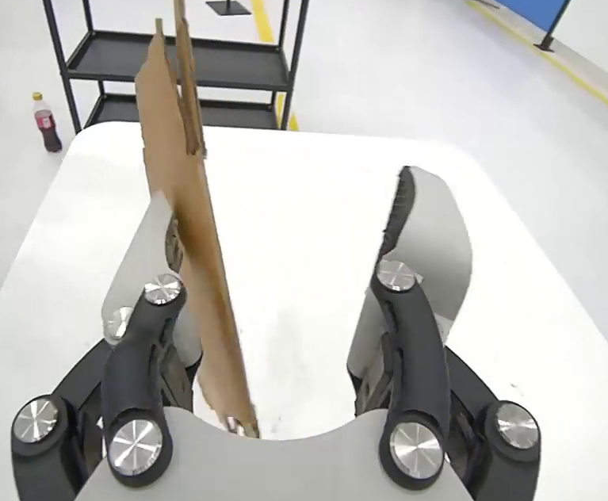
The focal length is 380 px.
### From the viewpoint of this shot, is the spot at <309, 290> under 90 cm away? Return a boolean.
true

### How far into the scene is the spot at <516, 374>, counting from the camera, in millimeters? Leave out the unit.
375

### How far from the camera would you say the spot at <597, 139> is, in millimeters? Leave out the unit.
2228

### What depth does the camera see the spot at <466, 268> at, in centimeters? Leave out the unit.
9.3

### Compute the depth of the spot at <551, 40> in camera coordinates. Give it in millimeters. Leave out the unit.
3162

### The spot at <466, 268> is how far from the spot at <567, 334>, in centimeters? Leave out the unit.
40.5

